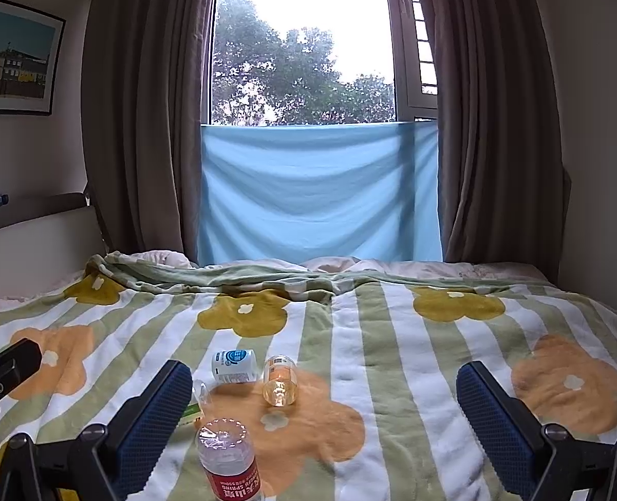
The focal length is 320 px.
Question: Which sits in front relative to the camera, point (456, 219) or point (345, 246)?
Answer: point (456, 219)

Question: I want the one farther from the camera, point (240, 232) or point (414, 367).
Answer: point (240, 232)

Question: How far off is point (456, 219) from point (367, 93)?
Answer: 68 cm

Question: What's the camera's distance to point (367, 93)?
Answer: 128 cm

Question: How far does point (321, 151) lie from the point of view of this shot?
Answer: 131 cm

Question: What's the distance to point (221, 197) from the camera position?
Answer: 138 cm

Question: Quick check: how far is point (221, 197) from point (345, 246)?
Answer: 60 cm

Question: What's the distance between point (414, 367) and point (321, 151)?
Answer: 101 cm

